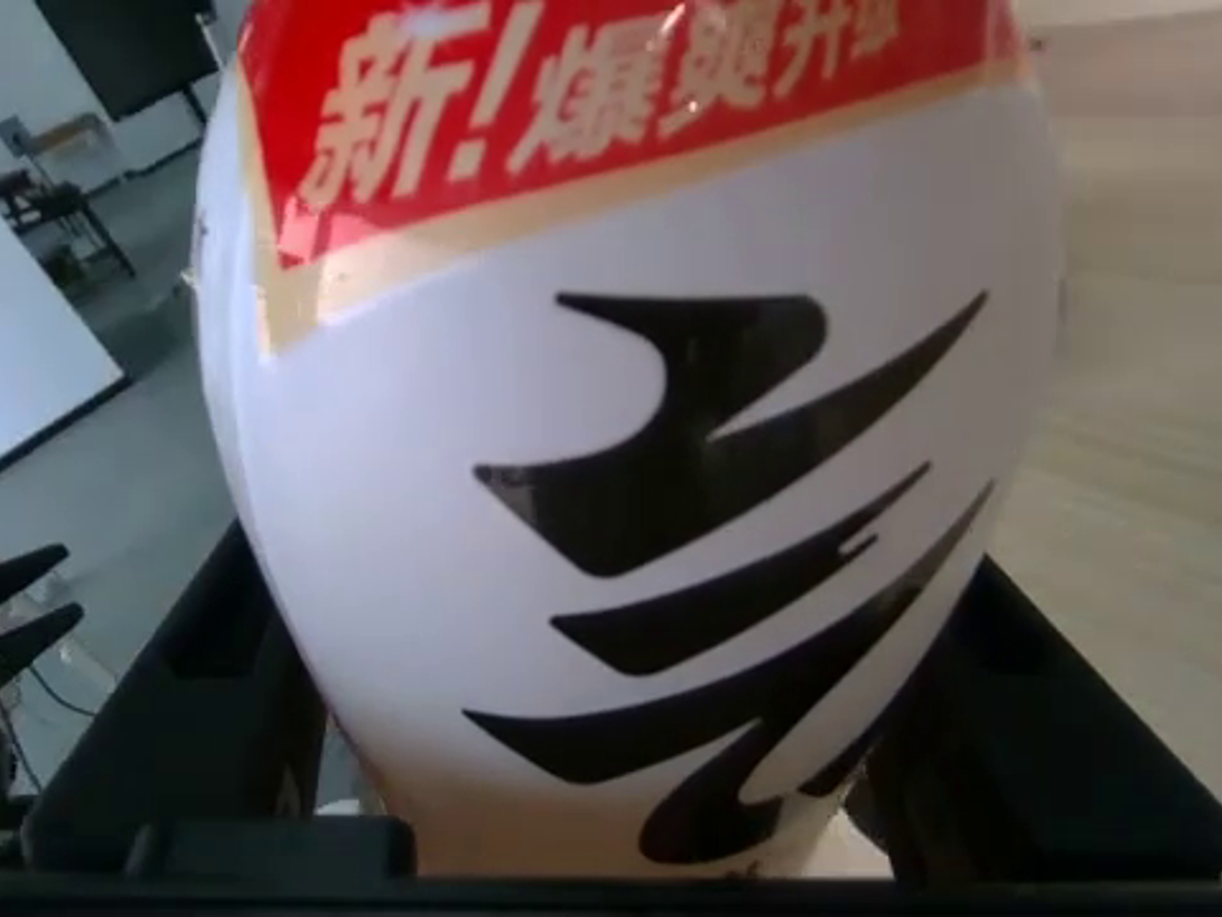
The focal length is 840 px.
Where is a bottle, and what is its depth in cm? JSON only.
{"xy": [632, 266], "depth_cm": 5.4}
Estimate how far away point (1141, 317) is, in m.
0.327
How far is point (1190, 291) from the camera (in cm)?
32.6
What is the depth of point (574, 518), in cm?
6.0
